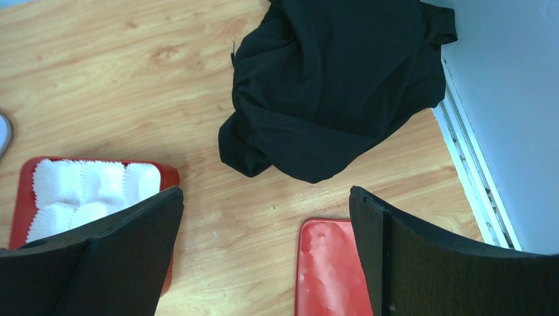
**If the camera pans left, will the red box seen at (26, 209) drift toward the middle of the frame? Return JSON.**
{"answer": "yes"}

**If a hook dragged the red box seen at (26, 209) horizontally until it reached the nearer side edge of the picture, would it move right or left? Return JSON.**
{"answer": "left"}

